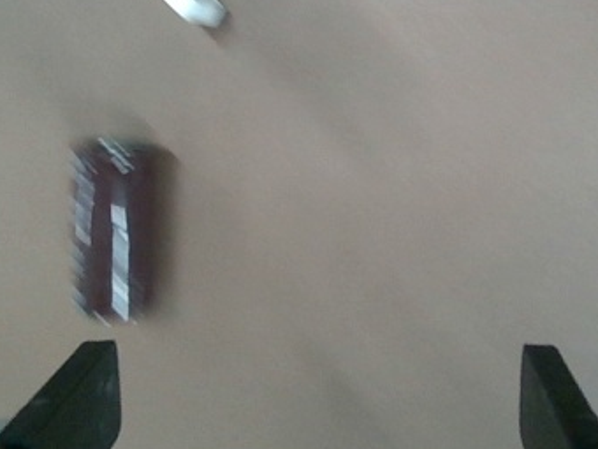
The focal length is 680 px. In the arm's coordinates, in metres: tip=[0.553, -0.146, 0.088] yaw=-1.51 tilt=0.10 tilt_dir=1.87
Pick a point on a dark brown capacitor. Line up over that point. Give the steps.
Dark brown capacitor: pixel (120, 229)
Going straight down, the gripper lands at: (358, 260)
Offset right in the image ≈ -0.083 m
Offset up in the image ≈ 0.017 m
Image right, in the arm's axes = (cos(yaw), sin(yaw)) = (cos(-1.51), sin(-1.51)) = (0.061, -0.998)
Image up, in the arm's axes = (-sin(yaw), cos(yaw)) = (0.998, 0.061)
Move = offset right · image right + offset up · image up = -0.083 · (0.061, -0.998) + 0.017 · (0.998, 0.061) = (0.012, 0.084) m
Goal = tip + move = (0.553, -0.146) + (0.012, 0.084) = (0.565, -0.062) m
Length of the move = √(0.012² + 0.084²) = 0.085 m
Lined up before the move (within 0.02 m)? 0.085 ≥ 0.02, so no
